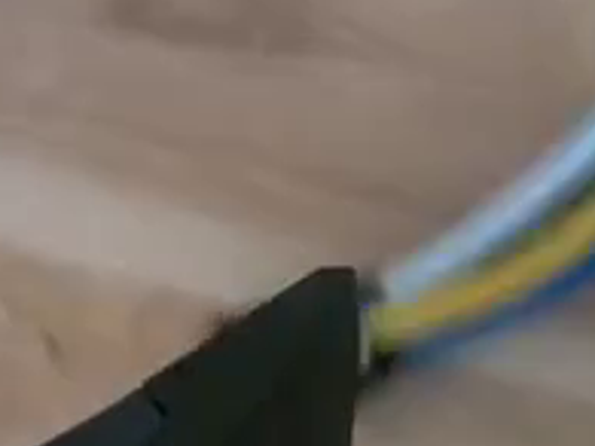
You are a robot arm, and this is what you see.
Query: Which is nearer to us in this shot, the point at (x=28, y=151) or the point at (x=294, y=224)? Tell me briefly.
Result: the point at (x=294, y=224)
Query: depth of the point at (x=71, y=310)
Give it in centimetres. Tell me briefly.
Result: The point at (x=71, y=310) sits about 20.3 centimeters away.
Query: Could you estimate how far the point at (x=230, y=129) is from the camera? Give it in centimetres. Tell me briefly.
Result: Its depth is about 17.2 centimeters.
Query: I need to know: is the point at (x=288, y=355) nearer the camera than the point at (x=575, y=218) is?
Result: yes
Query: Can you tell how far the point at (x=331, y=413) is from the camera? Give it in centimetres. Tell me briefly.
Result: It's roughly 9.3 centimeters from the lens.
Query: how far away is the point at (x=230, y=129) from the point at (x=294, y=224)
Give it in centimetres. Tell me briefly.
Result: Best guess: 2.0 centimeters.
